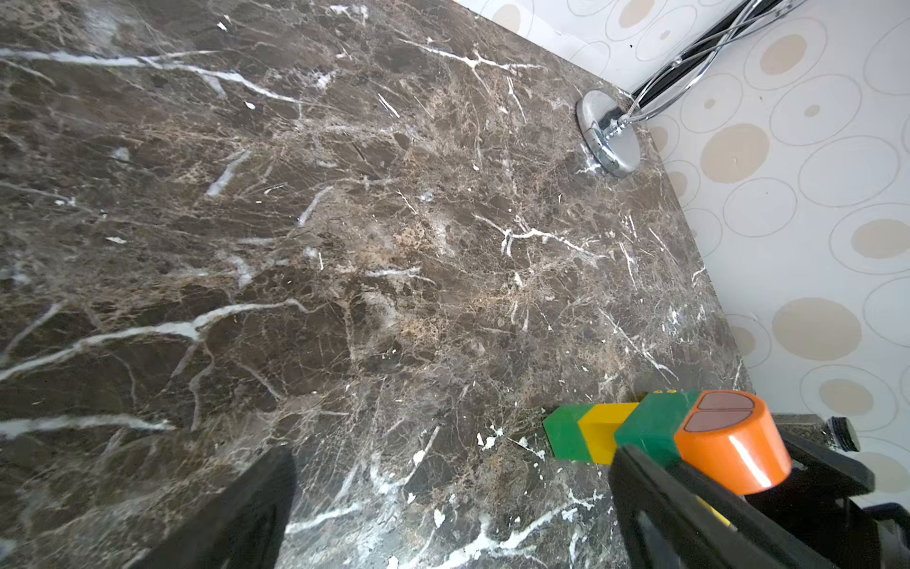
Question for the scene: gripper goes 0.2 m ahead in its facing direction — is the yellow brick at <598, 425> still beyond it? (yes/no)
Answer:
No
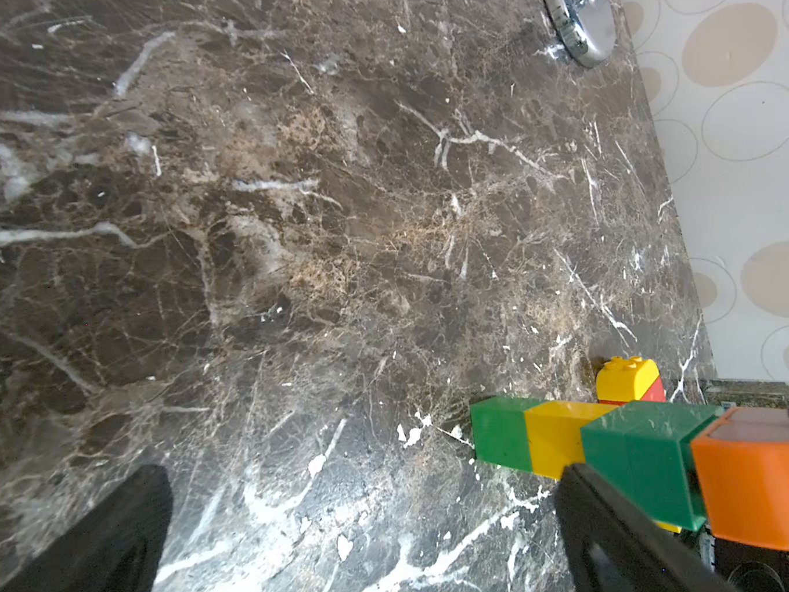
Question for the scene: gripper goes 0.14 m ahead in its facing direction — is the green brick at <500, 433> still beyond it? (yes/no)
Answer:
No
